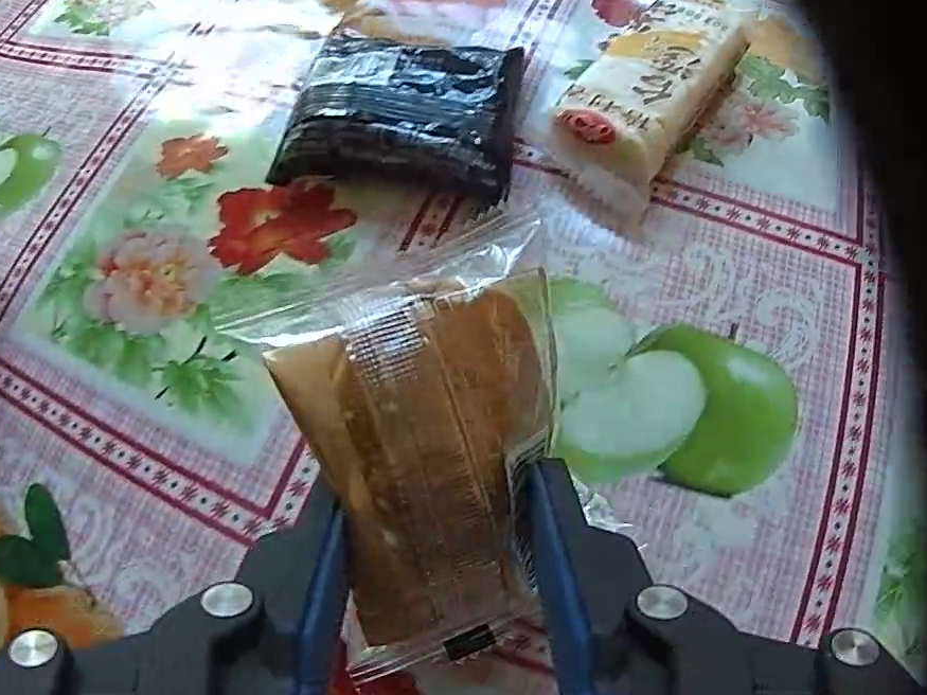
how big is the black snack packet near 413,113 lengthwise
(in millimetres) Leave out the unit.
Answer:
62
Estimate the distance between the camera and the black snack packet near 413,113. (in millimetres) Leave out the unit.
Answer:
168
